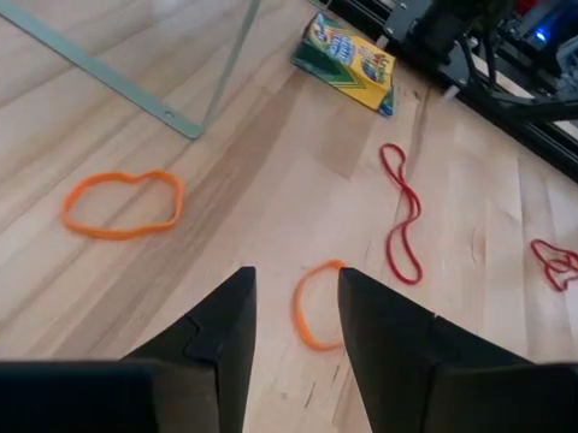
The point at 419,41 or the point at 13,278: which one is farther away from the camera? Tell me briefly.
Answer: Probably the point at 419,41.
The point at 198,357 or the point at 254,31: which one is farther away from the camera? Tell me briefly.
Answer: Probably the point at 254,31.
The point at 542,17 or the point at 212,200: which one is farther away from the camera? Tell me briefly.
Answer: Probably the point at 542,17.
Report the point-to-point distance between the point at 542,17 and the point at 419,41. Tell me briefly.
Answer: approx 344.1 centimetres
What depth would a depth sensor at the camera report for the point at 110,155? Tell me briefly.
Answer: I'd estimate 23.2 centimetres.
